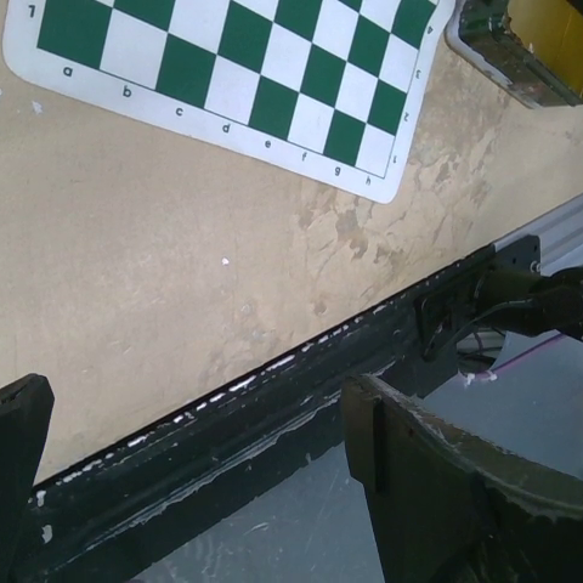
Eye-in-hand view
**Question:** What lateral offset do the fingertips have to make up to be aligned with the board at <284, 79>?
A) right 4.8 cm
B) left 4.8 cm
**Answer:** A) right 4.8 cm

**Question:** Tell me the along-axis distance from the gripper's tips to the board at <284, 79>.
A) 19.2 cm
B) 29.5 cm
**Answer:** B) 29.5 cm

